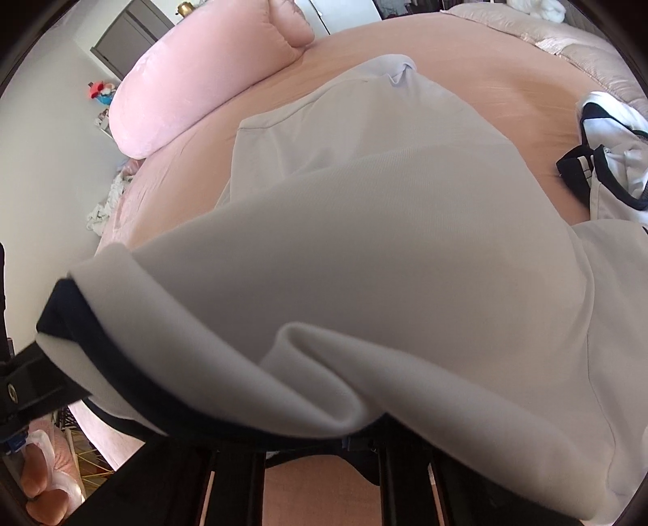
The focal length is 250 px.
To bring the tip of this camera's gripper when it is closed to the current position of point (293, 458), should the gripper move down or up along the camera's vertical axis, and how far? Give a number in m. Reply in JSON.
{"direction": "down", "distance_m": 0.066}

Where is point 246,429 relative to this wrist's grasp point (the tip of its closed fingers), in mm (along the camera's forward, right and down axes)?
(-79, -20, -1)

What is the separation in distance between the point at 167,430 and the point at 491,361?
10.5cm

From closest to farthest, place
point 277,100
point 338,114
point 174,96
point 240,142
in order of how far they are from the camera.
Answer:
1. point 338,114
2. point 240,142
3. point 277,100
4. point 174,96

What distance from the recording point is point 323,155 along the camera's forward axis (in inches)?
7.77

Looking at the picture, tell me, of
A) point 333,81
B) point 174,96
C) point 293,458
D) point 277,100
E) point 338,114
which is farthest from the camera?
point 174,96

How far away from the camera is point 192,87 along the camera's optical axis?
51.0 centimetres

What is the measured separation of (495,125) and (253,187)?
0.249m

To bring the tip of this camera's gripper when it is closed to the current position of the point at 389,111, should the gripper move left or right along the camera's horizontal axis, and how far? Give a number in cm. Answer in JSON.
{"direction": "right", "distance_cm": 5.8}

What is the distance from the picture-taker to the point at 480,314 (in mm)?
82

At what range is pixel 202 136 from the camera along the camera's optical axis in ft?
1.667

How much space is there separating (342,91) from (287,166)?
0.415 feet

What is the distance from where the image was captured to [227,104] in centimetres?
58.7

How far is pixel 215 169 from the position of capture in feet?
1.128

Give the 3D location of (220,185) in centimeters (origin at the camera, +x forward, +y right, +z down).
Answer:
(30.2, -14.1, -13.0)

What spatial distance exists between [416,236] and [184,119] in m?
0.902

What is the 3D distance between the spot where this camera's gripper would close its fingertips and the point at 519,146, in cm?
22.4

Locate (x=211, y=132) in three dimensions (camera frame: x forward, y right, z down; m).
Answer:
(0.481, -0.273, -0.360)

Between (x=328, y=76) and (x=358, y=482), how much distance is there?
553mm

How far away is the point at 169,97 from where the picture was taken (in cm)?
51.8

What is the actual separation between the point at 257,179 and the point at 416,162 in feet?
0.555

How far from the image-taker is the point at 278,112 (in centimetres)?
30.8

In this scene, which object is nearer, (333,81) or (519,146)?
(519,146)

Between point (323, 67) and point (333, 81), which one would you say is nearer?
point (333, 81)

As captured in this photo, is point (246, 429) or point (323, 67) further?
point (323, 67)

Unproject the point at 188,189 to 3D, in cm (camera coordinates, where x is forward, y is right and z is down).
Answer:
(36.4, -23.5, -15.8)

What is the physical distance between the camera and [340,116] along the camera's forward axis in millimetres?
212
